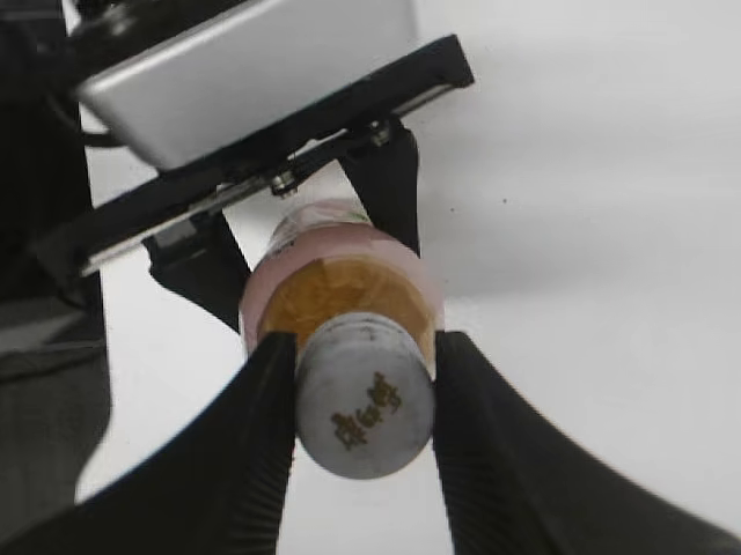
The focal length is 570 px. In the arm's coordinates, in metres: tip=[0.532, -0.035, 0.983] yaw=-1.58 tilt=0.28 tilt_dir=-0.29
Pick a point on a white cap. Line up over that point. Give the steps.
White cap: pixel (365, 399)
Spot straight below the gripper: (367, 375)
Offset right in the picture ≈ -0.003 m
Offset up in the picture ≈ 0.003 m
Picture right, in the arm's axes = (cos(yaw), sin(yaw)) = (cos(-1.58), sin(-1.58)) = (-0.009, -1.000)
Picture up, in the arm's axes = (-sin(yaw), cos(yaw)) = (1.000, -0.009)
Move = offset right × picture right + offset up × picture up = -0.003 × (-0.009, -1.000) + 0.003 × (1.000, -0.009) = (0.003, 0.003) m
New position = tip + move = (0.532, -0.035) + (0.003, 0.003) = (0.535, -0.032) m
Length of the move = √(0.003² + 0.003²) = 0.004 m
Lined up to begin with (within 0.02 m)? 0.004 < 0.02, so yes
